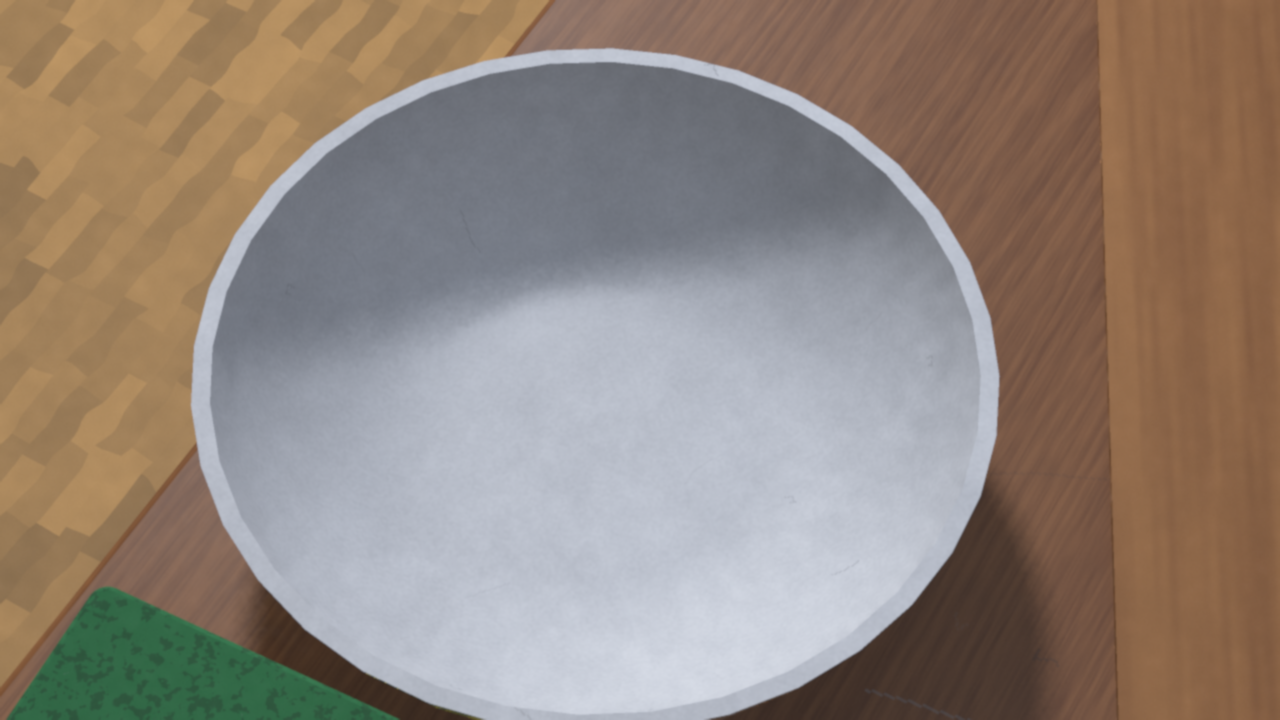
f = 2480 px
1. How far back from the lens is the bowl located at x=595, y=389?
43.4 cm
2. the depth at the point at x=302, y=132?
142.7 cm
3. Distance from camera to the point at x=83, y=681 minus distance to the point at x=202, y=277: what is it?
-100.2 cm
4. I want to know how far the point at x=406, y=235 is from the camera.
43.9 cm
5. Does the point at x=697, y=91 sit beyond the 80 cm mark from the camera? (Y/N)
N
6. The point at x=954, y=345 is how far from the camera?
41.4 cm
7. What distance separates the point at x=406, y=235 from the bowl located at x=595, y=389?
4.3 cm
